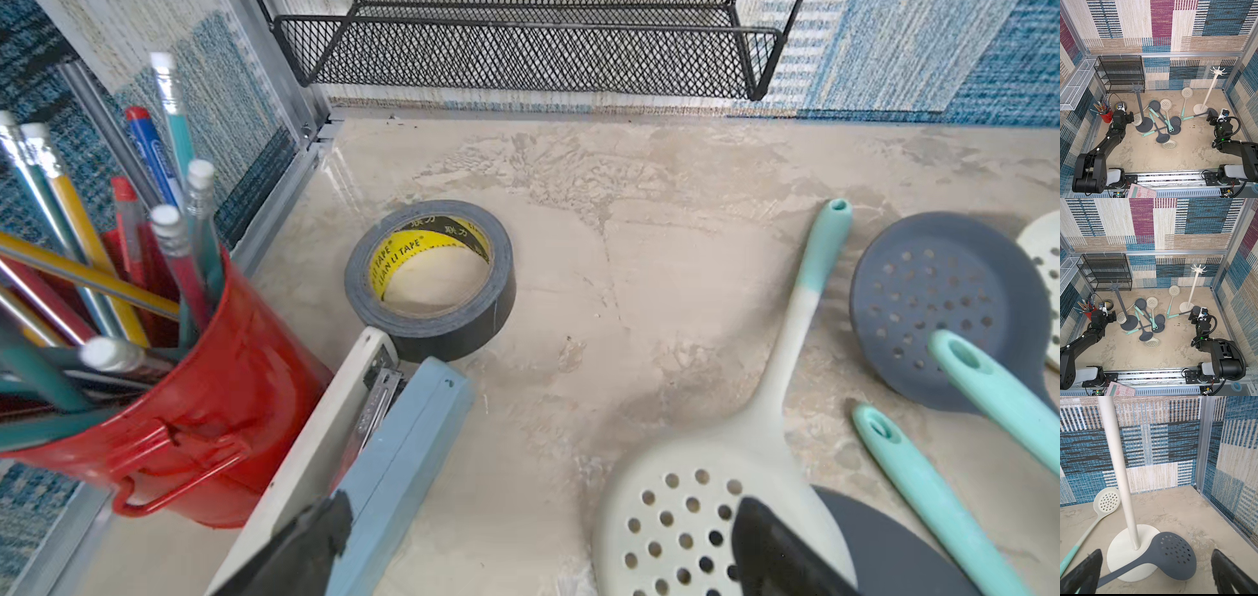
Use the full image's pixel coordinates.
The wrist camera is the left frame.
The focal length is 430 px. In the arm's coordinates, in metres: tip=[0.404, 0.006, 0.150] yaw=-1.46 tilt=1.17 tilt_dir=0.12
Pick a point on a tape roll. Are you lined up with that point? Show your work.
Tape roll: pixel (432, 284)
Going straight down, the gripper lands at: (545, 590)
Gap right in the picture ≈ -0.075 m
Gap up in the picture ≈ 0.160 m
Picture right, in the arm's axes = (cos(yaw), sin(yaw)) = (cos(-1.46), sin(-1.46)) = (0.111, -0.994)
Picture up, in the arm's axes = (-sin(yaw), cos(yaw)) = (0.994, 0.111)
Move = gap right * picture right + gap up * picture up = -0.075 * (0.111, -0.994) + 0.160 * (0.994, 0.111) = (0.151, 0.092) m
Target = tip + move = (0.404, 0.006) + (0.151, 0.092) = (0.555, 0.098) m
Length of the move = sqrt(0.151^2 + 0.092^2) = 0.177 m
Lined up (within 0.02 m)? 0.177 >= 0.02, so no
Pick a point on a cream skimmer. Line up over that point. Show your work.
Cream skimmer: pixel (681, 539)
Going straight down, the gripper lands at: (545, 590)
Gap right in the picture ≈ 0.056 m
Gap up in the picture ≈ 0.013 m
Picture right, in the arm's axes = (cos(yaw), sin(yaw)) = (cos(-1.46), sin(-1.46)) = (0.111, -0.994)
Picture up, in the arm's axes = (-sin(yaw), cos(yaw)) = (0.994, 0.111)
Move = gap right * picture right + gap up * picture up = 0.056 * (0.111, -0.994) + 0.013 * (0.994, 0.111) = (0.019, -0.054) m
Target = tip + move = (0.404, 0.006) + (0.019, -0.054) = (0.423, -0.048) m
Length of the move = sqrt(0.019^2 + (-0.054)^2) = 0.057 m
Already lined up (within 0.02 m)? 0.057 >= 0.02, so no
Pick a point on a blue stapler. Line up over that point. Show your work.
Blue stapler: pixel (374, 430)
Going straight down, the gripper lands at: (545, 590)
Gap right in the picture ≈ -0.082 m
Gap up in the picture ≈ 0.057 m
Picture right, in the arm's axes = (cos(yaw), sin(yaw)) = (cos(-1.46), sin(-1.46)) = (0.111, -0.994)
Picture up, in the arm's axes = (-sin(yaw), cos(yaw)) = (0.994, 0.111)
Move = gap right * picture right + gap up * picture up = -0.082 * (0.111, -0.994) + 0.057 * (0.994, 0.111) = (0.048, 0.088) m
Target = tip + move = (0.404, 0.006) + (0.048, 0.088) = (0.452, 0.094) m
Length of the move = sqrt(0.048^2 + 0.088^2) = 0.100 m
Already lined up (within 0.02 m)? 0.100 >= 0.02, so no
